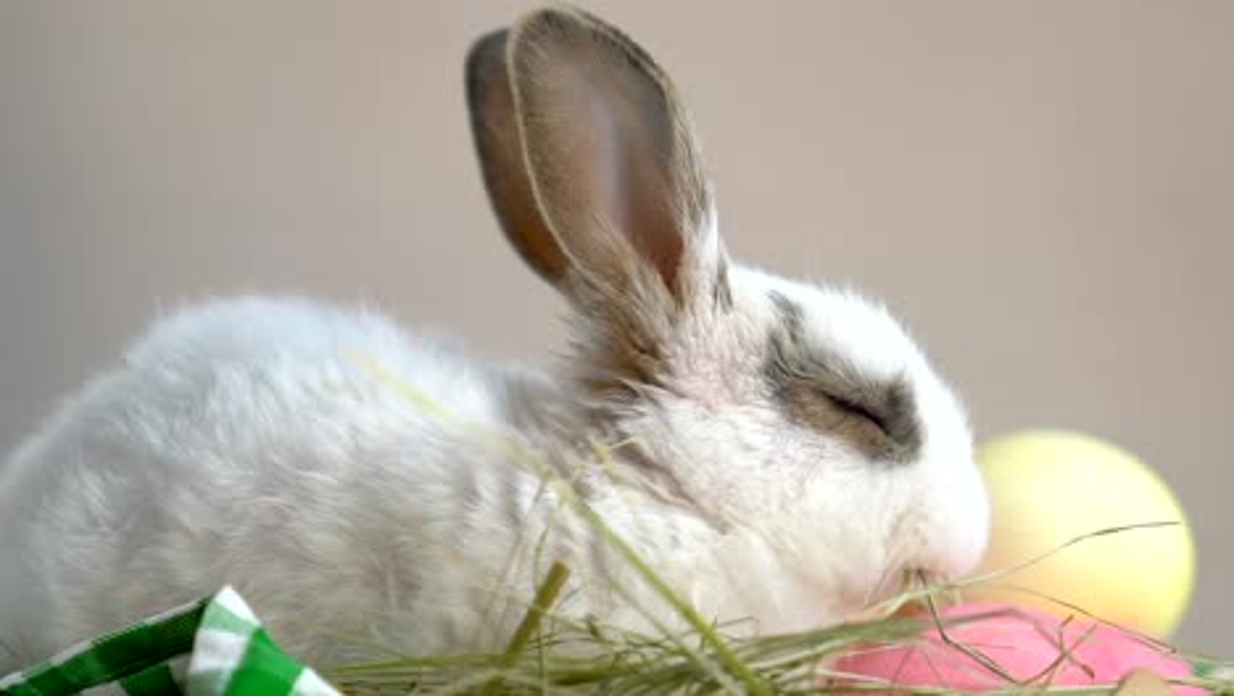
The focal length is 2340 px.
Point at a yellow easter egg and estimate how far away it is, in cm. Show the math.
Position in the image: (1079, 507)
Opposite edges: (979, 454), (1187, 602)
Size in pixels = sqrt((1187 - 979)**2 + (602 - 454)**2) = 255 px
Actual size ~ 5.4 cm
Depth = focal length * actual size / size in pixels = 2340 * 5.4 / 255 = 49.6 cm
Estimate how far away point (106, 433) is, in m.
0.452
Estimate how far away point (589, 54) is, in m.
0.440
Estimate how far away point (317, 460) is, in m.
0.432
